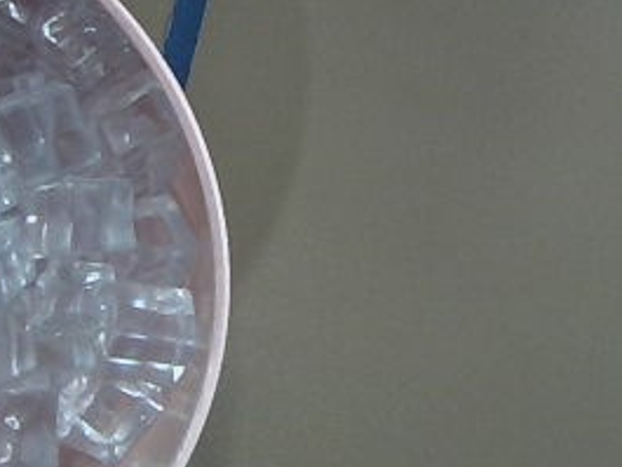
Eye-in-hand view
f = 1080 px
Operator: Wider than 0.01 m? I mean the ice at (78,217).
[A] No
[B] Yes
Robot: B
